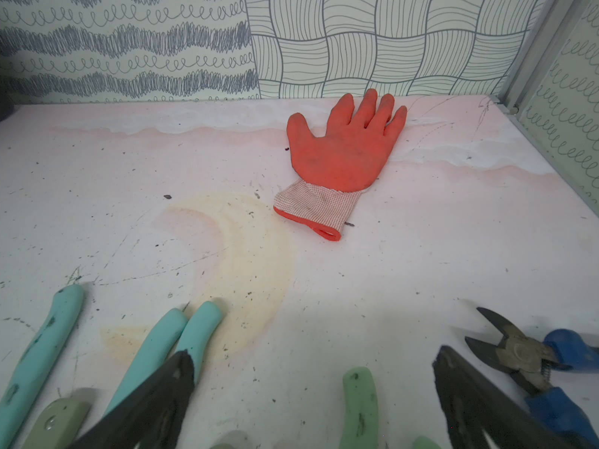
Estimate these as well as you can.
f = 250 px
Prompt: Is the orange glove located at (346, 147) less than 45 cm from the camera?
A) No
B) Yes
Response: B

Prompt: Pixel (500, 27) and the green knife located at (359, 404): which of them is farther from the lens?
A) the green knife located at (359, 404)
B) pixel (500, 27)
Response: B

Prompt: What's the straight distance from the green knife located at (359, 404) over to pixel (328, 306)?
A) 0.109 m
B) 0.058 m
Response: B

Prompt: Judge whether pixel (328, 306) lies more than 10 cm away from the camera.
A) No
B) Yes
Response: B

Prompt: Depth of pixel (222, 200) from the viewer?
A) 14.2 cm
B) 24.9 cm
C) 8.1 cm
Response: B

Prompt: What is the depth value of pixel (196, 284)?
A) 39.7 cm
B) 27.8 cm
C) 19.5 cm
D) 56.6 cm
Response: C

